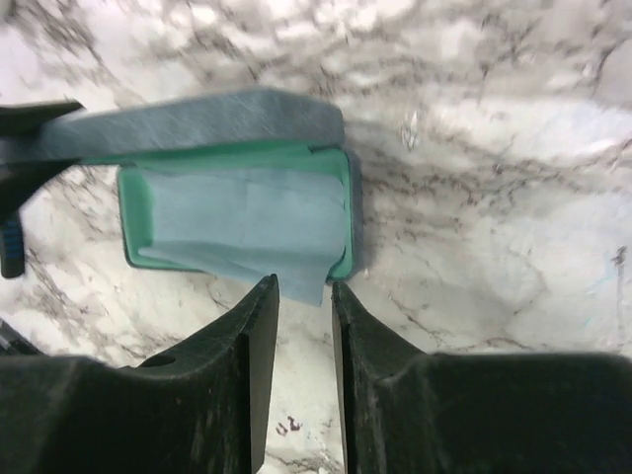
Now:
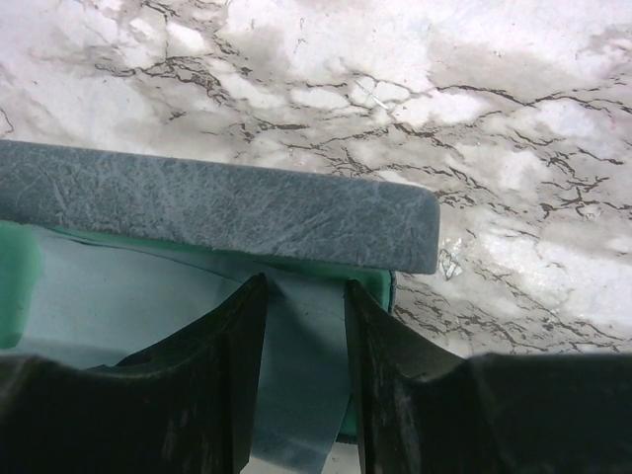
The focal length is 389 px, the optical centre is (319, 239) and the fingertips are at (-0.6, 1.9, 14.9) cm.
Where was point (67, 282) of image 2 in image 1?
[170, 205]
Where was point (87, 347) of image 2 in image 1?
[185, 241]
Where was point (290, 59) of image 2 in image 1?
[269, 4]
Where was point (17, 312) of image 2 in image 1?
[147, 226]
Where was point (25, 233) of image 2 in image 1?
[139, 176]
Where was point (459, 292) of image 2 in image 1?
[420, 158]
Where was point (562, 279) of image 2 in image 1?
[506, 127]
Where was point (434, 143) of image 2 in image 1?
[384, 37]
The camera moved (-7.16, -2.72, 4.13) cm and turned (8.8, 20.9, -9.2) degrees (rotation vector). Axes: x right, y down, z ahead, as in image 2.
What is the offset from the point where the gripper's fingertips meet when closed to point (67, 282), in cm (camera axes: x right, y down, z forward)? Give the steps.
Same point in image 1: (170, 205)
Lens distortion: small
Corrected for the turn = (170, 205) rotated by (-8.8, -20.9, 9.2) degrees = (-22, 222)
Disparity in x = -22 - 67 = -89 px
Pixels from centre = -22 - 319 = -341 px
Depth = (focal length · move right - pixels from centre · move ahead) / disparity = (389 · (-7.16) - (-341) · 4.13) / (-89) = (-2785.24 - (-1408.33)) / (-89) = -1376.91 / (-89) = 15.5 cm
Right of the camera ≈ -10.2 cm
Down from the camera ≈ 1.7 cm
From the fingertips = (right, down, depth) - fingertips = (-10.2, 1.7, 15.5) - (-0.6, 1.9, 14.9) = (-9.6, -0.2, 0.6) cm
Would the fingertips close on that exact spot? no
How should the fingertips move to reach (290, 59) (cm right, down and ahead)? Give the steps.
Same point in image 1: (269, 4)
Lens distortion: small
Corrected for the turn = (269, 4) rotated by (-8.8, -20.9, 9.2) degrees = (158, 45)
Disparity in x = 158 - 290 = -132 px
Pixels from centre = 158 - 319 = -161 px
Depth = (focal length · move right - pixels from centre · move ahead) / disparity = (389 · (-7.16) - (-161) · 4.13) / (-132) = (-2785.24 - (-664.93)) / (-132) = -2120.31 / (-132) = 16.1 cm
Right of the camera = (x - centre x) · depth / focal length = (290 - 319) · 16.1 / 389 = -1.2 cm
Down from the camera = (y - centre y) · depth / focal length = (59 - 239) · 16.1 / 389 = -7.4 cm
From the fingertips = (right, down, depth) - fingertips = (-1.2, -7.4, 16.1) - (-0.6, 1.9, 14.9) = (-0.6, -9.3, 1.2) cm
Would the fingertips close on that exact spot? no
